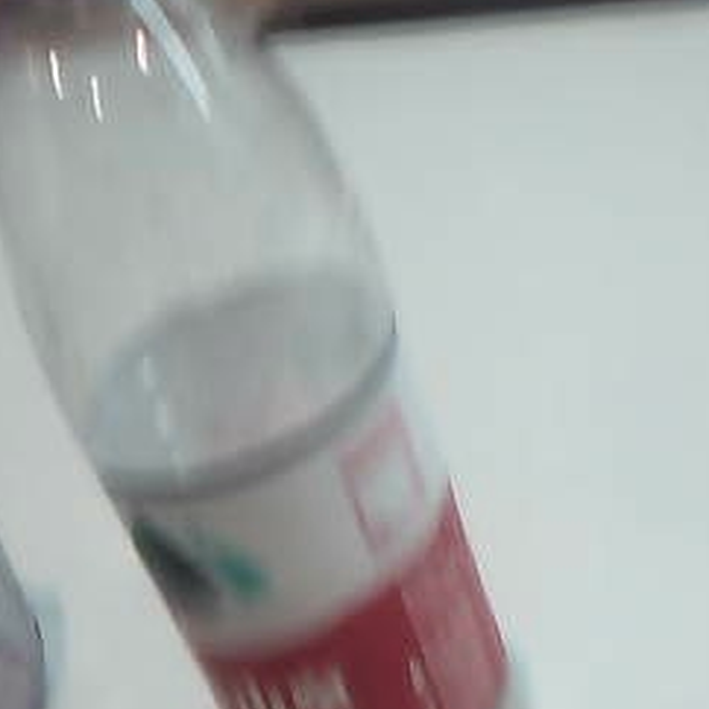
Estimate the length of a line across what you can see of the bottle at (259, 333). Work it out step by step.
Real size ~ 6.2 cm
Edges: (62, 410), (385, 285)
Size in pixels = sqrt((385 - 62)**2 + (410 - 285)**2) = 346 px
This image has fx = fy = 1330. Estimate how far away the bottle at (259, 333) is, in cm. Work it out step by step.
Depth = focal length * real size / size in pixels = 1330 * 6.2 / 346 = 23.8 cm
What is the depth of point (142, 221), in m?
0.213
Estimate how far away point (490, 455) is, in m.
0.415
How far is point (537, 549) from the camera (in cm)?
37.7
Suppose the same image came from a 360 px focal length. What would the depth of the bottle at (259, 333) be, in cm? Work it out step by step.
Depth = focal length * real size / size in pixels = 360 * 6.2 / 346 = 6.5 cm
